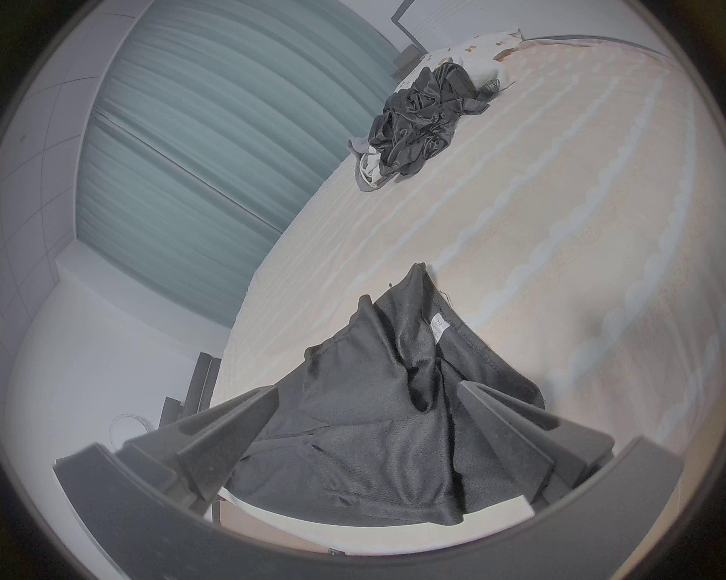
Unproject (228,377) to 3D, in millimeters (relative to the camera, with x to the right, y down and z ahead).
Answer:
(-555, 360, 667)

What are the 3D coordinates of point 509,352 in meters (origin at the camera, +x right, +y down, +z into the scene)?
(0.103, 0.043, 0.115)

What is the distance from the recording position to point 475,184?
20.8cm

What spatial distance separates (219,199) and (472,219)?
6.150ft

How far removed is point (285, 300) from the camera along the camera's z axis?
520 mm

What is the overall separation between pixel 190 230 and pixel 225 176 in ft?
2.106

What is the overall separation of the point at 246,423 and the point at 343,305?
0.770 ft

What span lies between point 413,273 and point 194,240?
213.9 centimetres

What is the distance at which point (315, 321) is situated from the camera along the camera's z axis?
332mm

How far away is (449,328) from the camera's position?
15.6cm

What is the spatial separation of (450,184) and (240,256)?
1.992 meters

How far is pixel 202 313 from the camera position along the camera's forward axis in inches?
81.44

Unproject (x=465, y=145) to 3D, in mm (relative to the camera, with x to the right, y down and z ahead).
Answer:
(171, -241, 256)

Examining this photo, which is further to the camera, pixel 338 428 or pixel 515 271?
pixel 338 428

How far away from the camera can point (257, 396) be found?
0.239 ft

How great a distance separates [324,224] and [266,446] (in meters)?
0.585

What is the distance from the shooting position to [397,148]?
312 mm

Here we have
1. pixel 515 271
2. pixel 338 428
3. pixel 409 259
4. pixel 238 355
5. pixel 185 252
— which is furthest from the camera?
pixel 185 252

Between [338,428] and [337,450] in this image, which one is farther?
[338,428]

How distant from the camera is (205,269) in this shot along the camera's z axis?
1705mm

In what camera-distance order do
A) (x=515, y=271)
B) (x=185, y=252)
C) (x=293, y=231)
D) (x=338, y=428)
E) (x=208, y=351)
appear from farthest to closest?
(x=208, y=351)
(x=185, y=252)
(x=293, y=231)
(x=338, y=428)
(x=515, y=271)

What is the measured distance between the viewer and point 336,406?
19.4 cm

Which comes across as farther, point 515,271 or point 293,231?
point 293,231
